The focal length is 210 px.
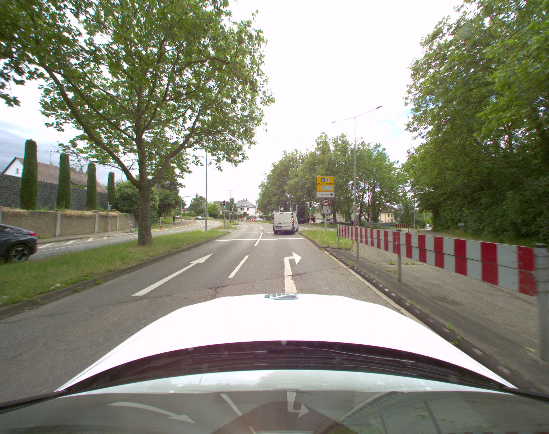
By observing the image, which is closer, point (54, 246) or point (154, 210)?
point (54, 246)

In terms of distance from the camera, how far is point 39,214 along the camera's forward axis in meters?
15.9

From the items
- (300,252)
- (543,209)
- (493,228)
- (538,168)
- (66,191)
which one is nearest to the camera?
(300,252)

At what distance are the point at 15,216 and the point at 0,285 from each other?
1606 cm

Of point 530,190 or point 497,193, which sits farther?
point 497,193

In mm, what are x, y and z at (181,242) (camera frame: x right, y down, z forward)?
(-5383, 1467, 11462)

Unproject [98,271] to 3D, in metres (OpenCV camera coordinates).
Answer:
(-4.74, 1.45, 5.41)

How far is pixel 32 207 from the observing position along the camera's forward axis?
56.2ft

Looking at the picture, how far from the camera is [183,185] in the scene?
11978 mm

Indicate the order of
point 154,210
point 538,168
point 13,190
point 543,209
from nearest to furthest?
point 543,209
point 538,168
point 13,190
point 154,210

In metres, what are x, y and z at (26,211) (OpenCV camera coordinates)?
(-18.53, -0.33, 15.09)

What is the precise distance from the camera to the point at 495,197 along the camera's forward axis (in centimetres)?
1392

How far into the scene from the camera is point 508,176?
556 inches

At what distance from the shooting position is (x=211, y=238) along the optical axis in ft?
47.6

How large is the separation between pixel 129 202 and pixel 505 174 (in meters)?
38.6

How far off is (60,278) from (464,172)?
1033 inches

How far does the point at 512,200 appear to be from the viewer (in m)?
11.0

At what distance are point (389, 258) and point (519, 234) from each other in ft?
41.4

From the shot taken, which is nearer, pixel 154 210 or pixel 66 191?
pixel 66 191

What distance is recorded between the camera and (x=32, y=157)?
17.0 m

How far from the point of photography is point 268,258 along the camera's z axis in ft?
25.0

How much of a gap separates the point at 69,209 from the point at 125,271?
72.1 feet

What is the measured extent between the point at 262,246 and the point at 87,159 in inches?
338
